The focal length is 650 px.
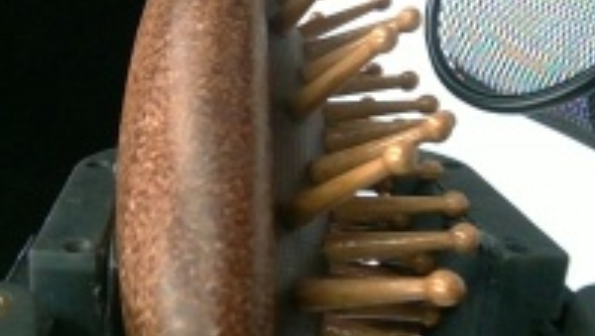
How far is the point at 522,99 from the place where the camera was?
0.194m

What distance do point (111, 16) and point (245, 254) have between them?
1.322 m

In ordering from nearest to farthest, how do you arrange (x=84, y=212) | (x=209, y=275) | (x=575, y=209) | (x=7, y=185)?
1. (x=209, y=275)
2. (x=84, y=212)
3. (x=575, y=209)
4. (x=7, y=185)

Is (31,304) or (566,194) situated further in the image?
(566,194)

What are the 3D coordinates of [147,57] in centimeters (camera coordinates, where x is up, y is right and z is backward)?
(1.2, -1.7, -7.1)

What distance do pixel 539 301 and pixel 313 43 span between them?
0.044m

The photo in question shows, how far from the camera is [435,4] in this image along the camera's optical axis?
23.4 cm

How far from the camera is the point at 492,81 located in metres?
0.237

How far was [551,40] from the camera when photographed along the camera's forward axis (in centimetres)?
26.2

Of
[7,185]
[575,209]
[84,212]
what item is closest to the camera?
[84,212]

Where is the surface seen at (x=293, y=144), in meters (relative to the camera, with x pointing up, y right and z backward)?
(0.003, -0.001, -0.085)

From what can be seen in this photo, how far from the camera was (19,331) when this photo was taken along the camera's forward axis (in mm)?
65

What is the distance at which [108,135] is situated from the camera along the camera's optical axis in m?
1.322

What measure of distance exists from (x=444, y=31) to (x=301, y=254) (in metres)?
0.169

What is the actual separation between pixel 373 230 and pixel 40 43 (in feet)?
4.103

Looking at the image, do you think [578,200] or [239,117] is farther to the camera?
[578,200]

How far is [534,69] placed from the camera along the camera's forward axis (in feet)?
0.843

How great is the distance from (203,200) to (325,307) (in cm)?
2.6

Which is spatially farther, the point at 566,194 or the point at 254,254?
the point at 566,194

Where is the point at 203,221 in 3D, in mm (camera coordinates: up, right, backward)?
(-5, -9, -63)

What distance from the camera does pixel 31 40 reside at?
3.912 feet

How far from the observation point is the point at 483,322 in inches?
3.27

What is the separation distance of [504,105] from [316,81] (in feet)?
0.414
